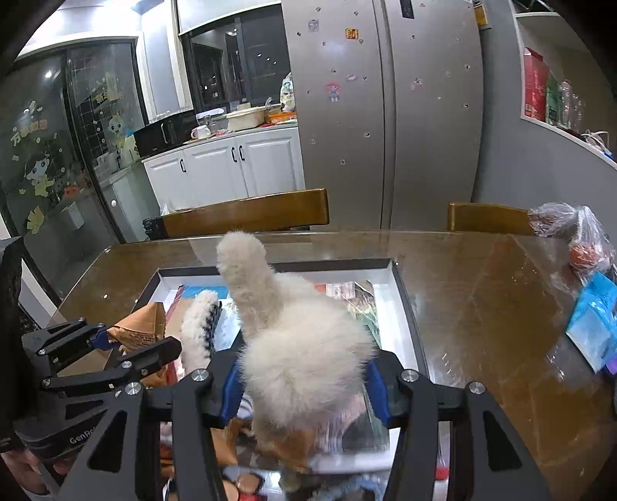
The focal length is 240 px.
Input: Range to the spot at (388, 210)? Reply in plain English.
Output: That's 1157 millimetres.
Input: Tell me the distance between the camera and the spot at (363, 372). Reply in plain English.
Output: 88 millimetres or so.
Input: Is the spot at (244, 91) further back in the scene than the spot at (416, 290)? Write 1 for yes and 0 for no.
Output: 1
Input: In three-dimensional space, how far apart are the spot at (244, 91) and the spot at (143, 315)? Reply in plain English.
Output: It comes to 2038 millimetres.
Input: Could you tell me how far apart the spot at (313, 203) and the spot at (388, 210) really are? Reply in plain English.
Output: roughly 843 millimetres
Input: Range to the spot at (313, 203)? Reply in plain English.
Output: About 445 millimetres.
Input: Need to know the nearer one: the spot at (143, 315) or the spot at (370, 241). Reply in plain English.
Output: the spot at (143, 315)
